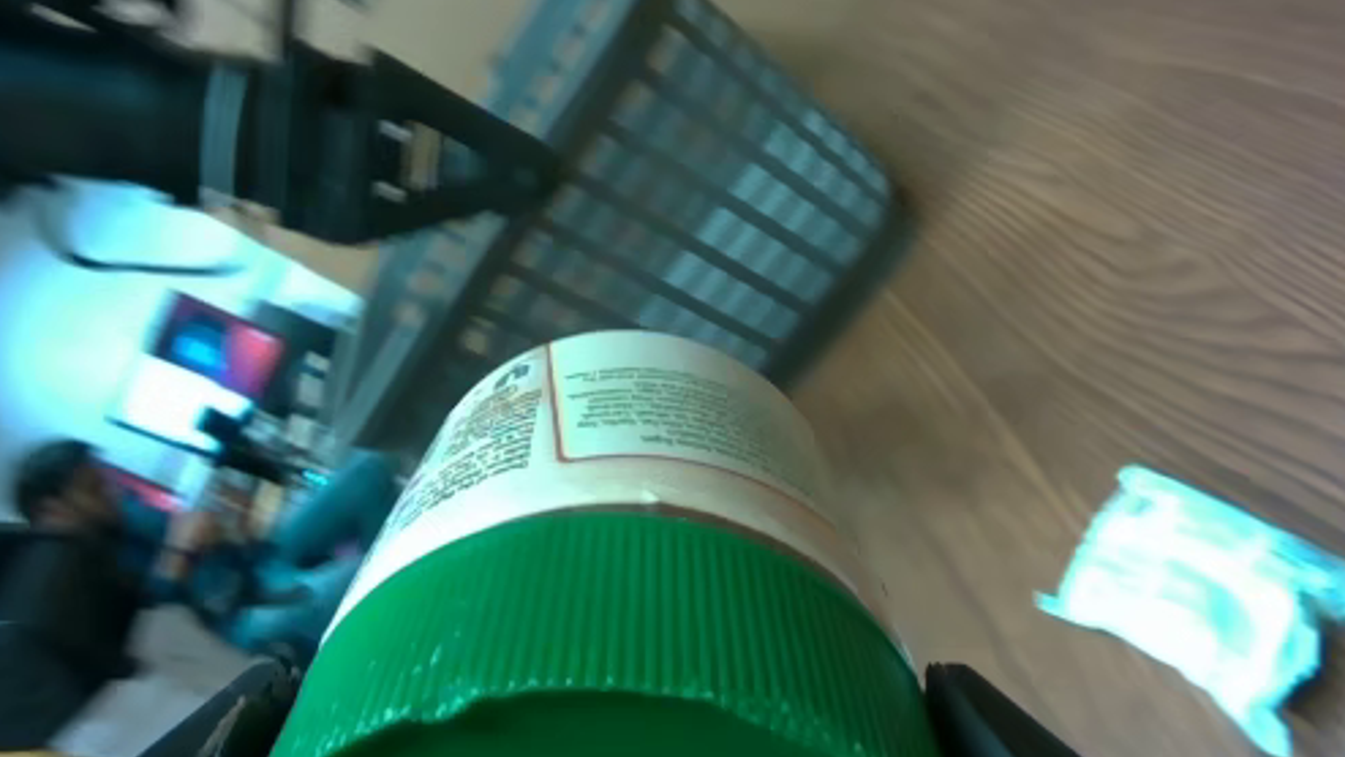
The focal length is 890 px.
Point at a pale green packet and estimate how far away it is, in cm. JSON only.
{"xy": [1193, 581], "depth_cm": 34.1}
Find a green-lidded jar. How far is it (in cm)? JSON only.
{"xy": [613, 703], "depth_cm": 6.4}
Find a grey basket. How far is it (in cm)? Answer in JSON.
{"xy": [709, 238], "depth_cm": 57.8}
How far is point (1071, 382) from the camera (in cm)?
46.9
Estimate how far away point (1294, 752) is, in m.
0.318
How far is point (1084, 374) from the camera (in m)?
0.464
